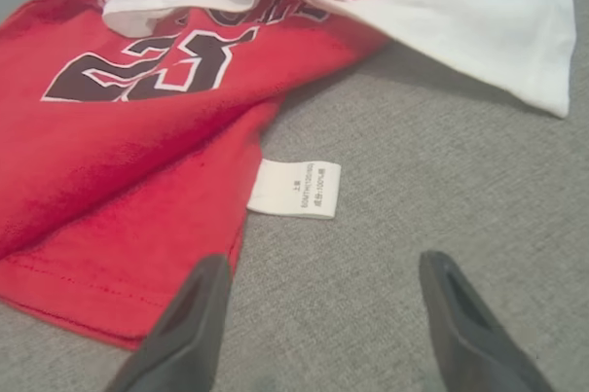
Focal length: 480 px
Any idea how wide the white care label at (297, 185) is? About 3 cm across.
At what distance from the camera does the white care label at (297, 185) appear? That's 18 cm.
